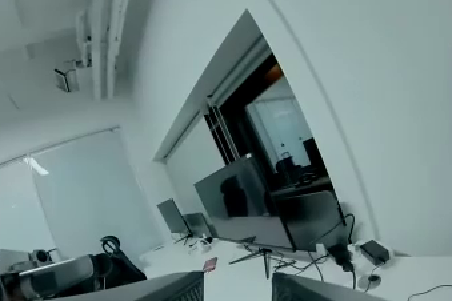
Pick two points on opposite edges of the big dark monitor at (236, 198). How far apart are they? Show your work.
Physical size ≈ 35.7 cm
Opposite edges: (223, 168), (256, 245)
Size in the image = sqrt((256 - 223)^2 + (245 - 168)^2) = 84 px
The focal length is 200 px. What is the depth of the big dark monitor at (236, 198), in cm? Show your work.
Depth = focal length * physical size / size in the image = 200 * 35.7 / 84 = 85.0 cm
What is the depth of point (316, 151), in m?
0.96
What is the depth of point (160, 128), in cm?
184.7
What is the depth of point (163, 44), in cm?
130.8
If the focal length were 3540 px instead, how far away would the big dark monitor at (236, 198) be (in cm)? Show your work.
Depth = focal length * physical size / size in the image = 3540 * 35.7 / 84 = 1504.5 cm
